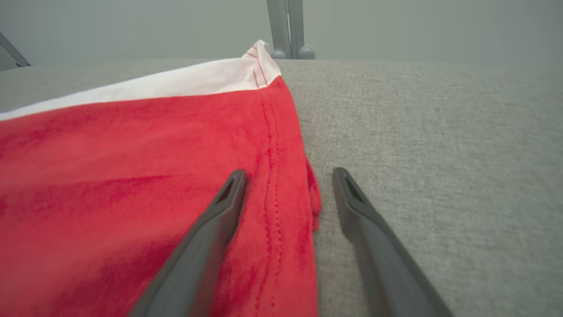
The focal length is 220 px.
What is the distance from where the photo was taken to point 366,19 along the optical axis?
0.427m

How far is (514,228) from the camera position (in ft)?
0.241

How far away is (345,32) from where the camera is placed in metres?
0.457

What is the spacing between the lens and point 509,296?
0.202ft

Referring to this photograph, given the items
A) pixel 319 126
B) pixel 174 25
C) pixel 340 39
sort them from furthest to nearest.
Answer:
1. pixel 174 25
2. pixel 340 39
3. pixel 319 126

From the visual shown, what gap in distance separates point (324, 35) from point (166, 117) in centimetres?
43.9

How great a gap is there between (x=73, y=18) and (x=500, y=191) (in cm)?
93.3

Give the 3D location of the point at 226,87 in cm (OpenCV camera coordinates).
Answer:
(-4.1, -5.2, 16.2)

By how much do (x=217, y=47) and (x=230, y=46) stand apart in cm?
3.5

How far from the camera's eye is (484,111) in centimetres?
11.2

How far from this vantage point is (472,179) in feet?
0.286

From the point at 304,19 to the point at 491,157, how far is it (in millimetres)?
472

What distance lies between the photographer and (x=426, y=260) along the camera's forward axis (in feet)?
0.233

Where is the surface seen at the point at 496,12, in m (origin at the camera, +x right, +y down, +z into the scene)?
(0.380, -0.256, 0.357)

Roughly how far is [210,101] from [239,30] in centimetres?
43.4

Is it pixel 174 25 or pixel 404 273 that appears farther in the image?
pixel 174 25

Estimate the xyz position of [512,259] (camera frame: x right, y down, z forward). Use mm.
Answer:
(76, 34, 68)

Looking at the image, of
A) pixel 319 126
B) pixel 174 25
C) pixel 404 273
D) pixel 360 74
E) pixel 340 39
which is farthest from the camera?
pixel 174 25

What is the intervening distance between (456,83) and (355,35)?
1.289 ft

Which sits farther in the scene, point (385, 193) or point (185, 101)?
point (185, 101)

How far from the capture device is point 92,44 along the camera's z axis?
63.5cm

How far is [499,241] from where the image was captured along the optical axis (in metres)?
0.072

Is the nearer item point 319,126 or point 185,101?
point 319,126
